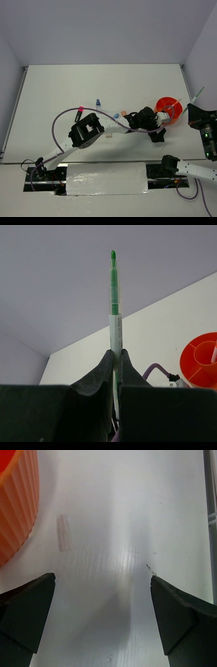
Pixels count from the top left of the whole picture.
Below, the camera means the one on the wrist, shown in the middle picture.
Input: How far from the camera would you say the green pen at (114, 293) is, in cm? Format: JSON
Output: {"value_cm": 12.9}
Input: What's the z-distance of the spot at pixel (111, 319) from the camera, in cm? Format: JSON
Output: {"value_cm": 13.5}
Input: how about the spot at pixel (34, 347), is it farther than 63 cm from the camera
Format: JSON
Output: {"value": true}
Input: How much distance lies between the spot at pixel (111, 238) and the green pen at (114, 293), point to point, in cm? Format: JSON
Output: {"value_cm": 57.9}
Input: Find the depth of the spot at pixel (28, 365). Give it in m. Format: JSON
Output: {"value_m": 1.095}
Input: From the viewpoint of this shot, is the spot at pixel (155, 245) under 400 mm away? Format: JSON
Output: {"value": false}
